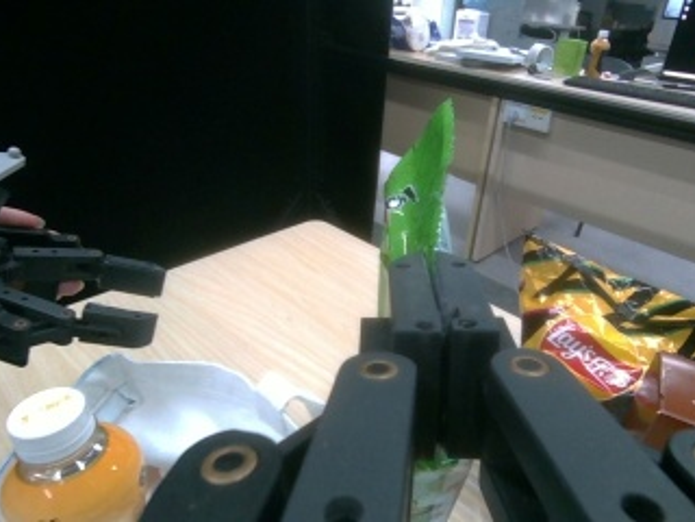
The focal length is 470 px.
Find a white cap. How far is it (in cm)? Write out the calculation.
Pixel: (51, 420)
Edges: (35, 393), (63, 457)
Apparent span = sqrt((63 - 35)^2 + (457 - 393)^2) = 70 px
True span: about 3.2 cm
Depth = focal length * true span / apparent span = 470 * 3.2 / 70 = 21.5 cm
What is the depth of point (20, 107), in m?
1.020
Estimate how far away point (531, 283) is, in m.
0.333
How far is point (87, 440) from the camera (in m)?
0.217
